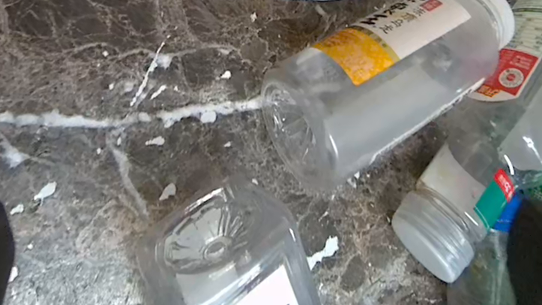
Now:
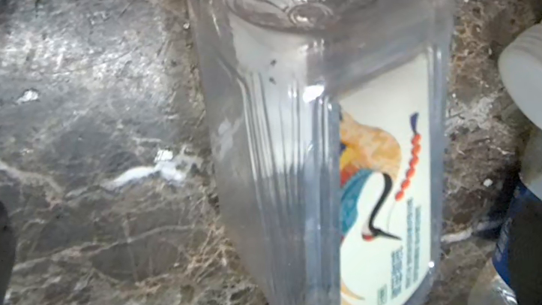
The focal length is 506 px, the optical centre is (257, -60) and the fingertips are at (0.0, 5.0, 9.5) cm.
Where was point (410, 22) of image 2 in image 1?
[269, 242]
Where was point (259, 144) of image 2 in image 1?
out of view
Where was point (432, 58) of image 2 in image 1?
[287, 262]
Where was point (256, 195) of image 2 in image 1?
out of view
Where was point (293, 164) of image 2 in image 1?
out of view
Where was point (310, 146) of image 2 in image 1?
out of view
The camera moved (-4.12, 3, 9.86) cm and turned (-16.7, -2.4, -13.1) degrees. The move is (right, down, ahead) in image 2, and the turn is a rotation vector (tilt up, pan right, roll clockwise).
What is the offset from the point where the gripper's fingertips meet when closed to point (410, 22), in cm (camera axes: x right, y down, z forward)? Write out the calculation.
Same point in image 1: (269, 242)
Lens distortion: small
With the camera's turn undone = (269, 242) rotated by (16.7, 2.4, 13.1) degrees = (242, 66)
Shift in x = 242 − 410 = -168 px
Pixels from centre = 242 − 257 = -15 px
Depth = (focal length × move right − pixels from centre × move ahead) / shift = (506 × (-4.12) − (-15) × 9.86) / (-168) = (-2084.72 − (-147.9)) / (-168) = -1936.82 / (-168) = 11.5 cm
Right of the camera ≈ 3.5 cm
Down from the camera ≈ 1.7 cm
From the fingertips = (right, down, depth) − fingertips = (3.5, 1.7, 11.5) − (0.0, 5.0, 9.5) = (3.5, -3.3, 2.0) cm
If I closed now, would that point be between the fingertips? no
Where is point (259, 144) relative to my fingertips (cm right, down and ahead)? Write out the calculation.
Same point in image 1: out of view, so can't triangulate
Depth ≈ 11.8 cm
Right of the camera ≈ 0.1 cm
Down from the camera ≈ 4.5 cm
From the fingertips = (right, down, depth) − fingertips = (0.1, 4.5, 11.8) − (0.0, 5.0, 9.5) = (0.1, -0.5, 2.3) cm
If I closed now, would that point be between the fingertips? no
